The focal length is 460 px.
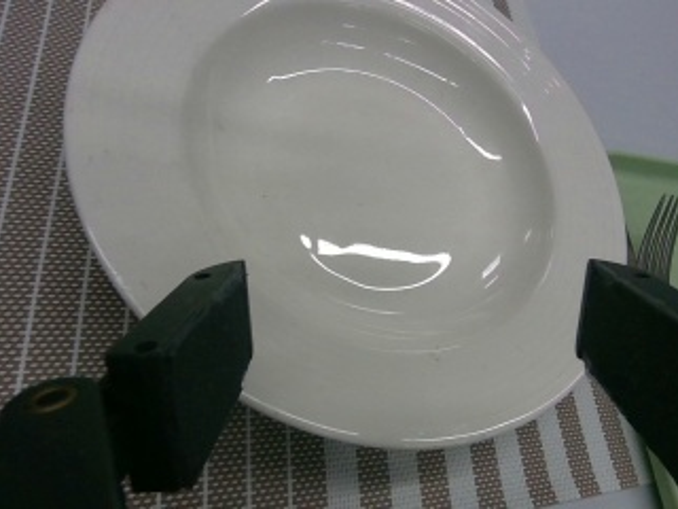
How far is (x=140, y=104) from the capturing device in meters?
0.15

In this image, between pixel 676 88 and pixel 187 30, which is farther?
pixel 676 88

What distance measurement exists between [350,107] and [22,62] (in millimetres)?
122

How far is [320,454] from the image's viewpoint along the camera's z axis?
0.498 feet

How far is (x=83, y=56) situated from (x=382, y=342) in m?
0.13

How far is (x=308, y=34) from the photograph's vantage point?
0.20m

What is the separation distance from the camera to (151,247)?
13.1 centimetres

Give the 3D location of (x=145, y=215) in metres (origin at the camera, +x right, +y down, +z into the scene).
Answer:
(-0.054, -0.011, 0.135)

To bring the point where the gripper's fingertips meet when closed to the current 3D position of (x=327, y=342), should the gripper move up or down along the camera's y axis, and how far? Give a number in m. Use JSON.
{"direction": "down", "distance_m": 0.019}

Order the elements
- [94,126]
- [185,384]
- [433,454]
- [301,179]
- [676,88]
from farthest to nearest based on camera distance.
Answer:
[676,88] > [301,179] > [433,454] > [94,126] > [185,384]

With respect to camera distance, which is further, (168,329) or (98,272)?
(98,272)

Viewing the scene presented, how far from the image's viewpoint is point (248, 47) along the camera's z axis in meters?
0.18

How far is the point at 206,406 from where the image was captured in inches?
3.01

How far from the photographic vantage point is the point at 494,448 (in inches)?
6.72

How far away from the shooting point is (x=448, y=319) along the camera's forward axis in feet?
0.56

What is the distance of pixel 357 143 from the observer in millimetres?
200

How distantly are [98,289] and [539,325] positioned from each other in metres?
0.15

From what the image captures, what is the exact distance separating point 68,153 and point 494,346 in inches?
5.77

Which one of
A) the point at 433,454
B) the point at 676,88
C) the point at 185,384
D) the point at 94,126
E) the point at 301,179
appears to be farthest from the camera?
the point at 676,88

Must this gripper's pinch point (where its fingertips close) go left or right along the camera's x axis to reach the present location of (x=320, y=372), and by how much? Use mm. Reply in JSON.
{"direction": "left", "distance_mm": 25}

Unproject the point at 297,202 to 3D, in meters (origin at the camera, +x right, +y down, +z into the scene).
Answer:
(-0.015, -0.020, 0.179)

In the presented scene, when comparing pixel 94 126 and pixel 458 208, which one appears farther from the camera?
pixel 458 208

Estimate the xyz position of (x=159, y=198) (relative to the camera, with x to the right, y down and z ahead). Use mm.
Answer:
(-52, -16, 140)

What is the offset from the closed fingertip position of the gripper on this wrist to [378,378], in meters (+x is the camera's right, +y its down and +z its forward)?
(-0.008, 0.030, 0.027)

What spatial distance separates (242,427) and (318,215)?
0.263 ft

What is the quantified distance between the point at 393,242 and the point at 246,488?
0.10 metres

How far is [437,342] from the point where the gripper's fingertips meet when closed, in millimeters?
55
